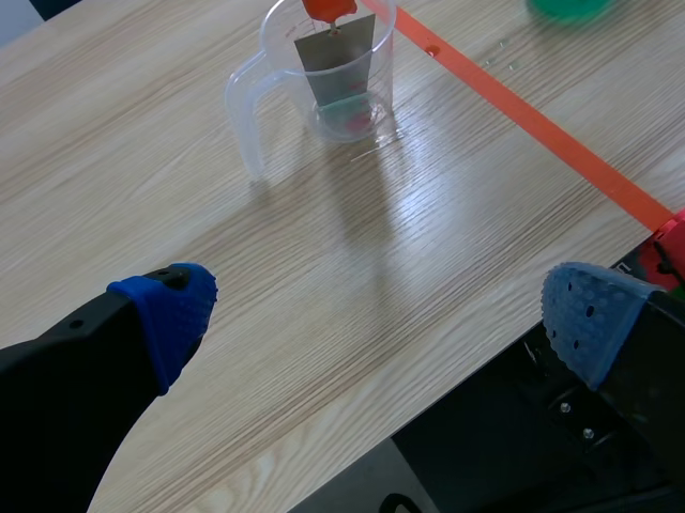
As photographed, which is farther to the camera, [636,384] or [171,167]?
[171,167]

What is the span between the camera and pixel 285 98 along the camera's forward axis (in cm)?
37.2

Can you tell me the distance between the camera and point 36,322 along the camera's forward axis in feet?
1.064

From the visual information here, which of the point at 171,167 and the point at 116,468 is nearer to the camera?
the point at 116,468

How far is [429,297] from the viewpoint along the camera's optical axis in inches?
10.94

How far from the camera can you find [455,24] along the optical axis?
37.2cm

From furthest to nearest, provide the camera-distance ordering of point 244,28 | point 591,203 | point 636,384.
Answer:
point 244,28
point 591,203
point 636,384

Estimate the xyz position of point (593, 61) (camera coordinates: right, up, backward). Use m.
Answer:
(0.196, 0.161, -0.329)

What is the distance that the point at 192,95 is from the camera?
395 mm

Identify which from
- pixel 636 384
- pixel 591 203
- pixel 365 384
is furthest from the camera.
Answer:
pixel 591 203

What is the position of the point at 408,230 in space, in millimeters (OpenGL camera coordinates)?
(44, 24, -300)

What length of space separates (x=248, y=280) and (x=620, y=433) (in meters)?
0.382

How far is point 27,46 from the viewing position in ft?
1.559

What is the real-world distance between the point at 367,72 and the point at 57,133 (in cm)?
32.7

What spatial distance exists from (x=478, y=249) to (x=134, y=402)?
0.798 feet

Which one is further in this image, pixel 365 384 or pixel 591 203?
pixel 591 203

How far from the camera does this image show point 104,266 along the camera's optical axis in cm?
33.4

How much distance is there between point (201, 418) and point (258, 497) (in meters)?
0.062

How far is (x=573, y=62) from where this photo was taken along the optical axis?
33.2 centimetres

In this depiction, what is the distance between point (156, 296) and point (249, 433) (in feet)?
0.664

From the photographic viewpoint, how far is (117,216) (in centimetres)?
35.2

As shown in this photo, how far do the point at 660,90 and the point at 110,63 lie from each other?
0.504 m

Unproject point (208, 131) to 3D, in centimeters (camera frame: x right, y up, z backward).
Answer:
(-12.2, 11.8, -37.2)
